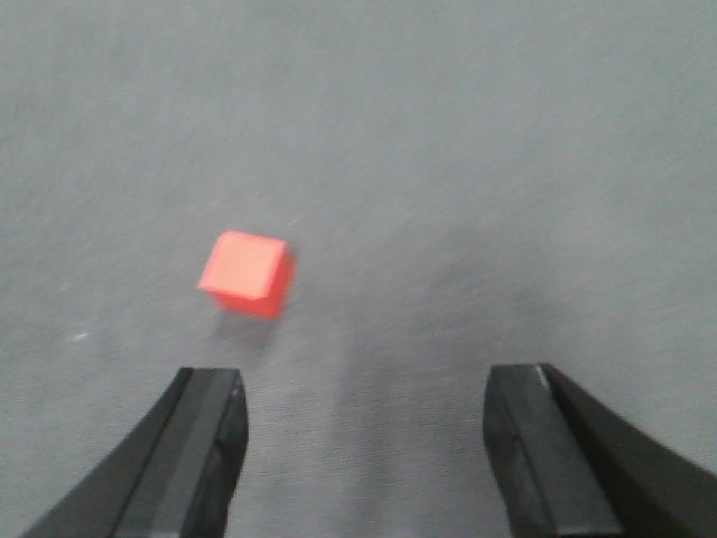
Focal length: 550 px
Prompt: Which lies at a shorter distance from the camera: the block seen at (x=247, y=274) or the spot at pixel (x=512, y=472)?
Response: the spot at pixel (x=512, y=472)

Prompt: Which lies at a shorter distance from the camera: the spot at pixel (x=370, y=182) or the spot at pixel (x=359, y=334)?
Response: the spot at pixel (x=359, y=334)

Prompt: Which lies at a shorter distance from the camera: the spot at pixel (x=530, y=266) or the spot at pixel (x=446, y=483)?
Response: the spot at pixel (x=446, y=483)

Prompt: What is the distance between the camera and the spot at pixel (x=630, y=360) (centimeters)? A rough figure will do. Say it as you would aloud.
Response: thirty centimetres

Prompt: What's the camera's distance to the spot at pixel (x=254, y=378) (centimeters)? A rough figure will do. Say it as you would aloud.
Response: thirty-one centimetres

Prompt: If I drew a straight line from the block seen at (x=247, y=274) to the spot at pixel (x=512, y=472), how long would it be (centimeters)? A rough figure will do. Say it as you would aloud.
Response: twenty-one centimetres

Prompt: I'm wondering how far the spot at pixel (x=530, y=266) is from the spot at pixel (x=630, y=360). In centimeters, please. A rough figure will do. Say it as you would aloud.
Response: seven centimetres

